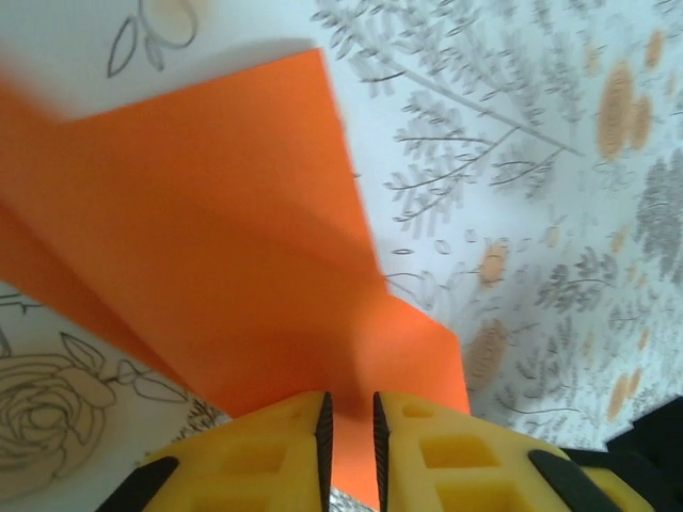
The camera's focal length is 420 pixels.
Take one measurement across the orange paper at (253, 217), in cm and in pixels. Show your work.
Real size ≈ 6.9 cm
Edges: (159, 369), (330, 95)
Size in the image = √((330 - 159)² + (369 - 95)²) = 323 px
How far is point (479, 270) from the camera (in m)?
0.152
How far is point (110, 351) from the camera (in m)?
0.075
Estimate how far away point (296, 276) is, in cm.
8.6
